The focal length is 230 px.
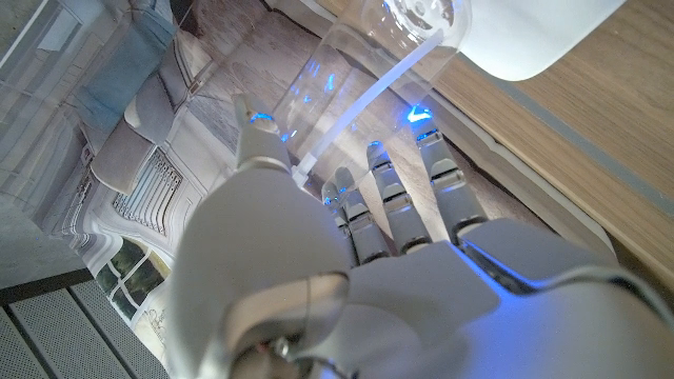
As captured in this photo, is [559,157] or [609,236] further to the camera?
[609,236]

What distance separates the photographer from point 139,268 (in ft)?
2.13

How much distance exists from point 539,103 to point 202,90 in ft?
1.70

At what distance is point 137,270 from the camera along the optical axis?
650 millimetres

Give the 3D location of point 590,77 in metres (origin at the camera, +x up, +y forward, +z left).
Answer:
(0.084, 0.179, -0.197)

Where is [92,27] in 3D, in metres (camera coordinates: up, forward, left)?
(0.411, 0.621, 0.636)

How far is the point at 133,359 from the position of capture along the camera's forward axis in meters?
1.19

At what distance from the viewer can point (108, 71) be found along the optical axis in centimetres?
63.7

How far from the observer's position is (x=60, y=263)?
1209 mm

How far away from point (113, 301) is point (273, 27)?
0.77m

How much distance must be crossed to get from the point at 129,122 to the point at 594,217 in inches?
33.97

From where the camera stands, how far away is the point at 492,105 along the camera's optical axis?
0.29 m

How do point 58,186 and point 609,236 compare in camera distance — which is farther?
point 58,186

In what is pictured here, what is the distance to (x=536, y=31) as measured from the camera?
6.26 inches

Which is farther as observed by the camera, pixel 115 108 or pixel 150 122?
pixel 115 108

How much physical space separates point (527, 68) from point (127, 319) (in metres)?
0.94

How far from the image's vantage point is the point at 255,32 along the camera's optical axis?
446 millimetres
